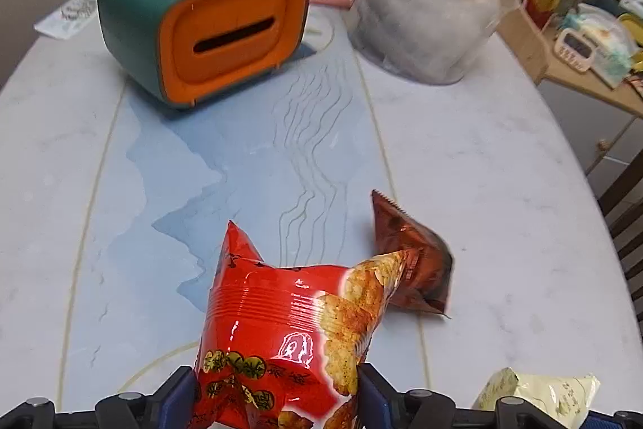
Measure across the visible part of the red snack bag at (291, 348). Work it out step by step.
Real size ~ 5.3 cm
Opposite edges: (205, 327), (356, 365)
Size in pixels = sqrt((356 - 205)**2 + (365 - 327)**2) = 156 px
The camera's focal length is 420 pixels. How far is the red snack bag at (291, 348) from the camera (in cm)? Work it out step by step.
Depth = focal length * real size / size in pixels = 420 * 5.3 / 156 = 14.3 cm
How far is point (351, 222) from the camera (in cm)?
38.4
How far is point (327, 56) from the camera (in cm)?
50.3
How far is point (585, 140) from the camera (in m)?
0.661
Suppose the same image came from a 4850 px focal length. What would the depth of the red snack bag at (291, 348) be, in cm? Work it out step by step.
Depth = focal length * real size / size in pixels = 4850 * 5.3 / 156 = 164.8 cm
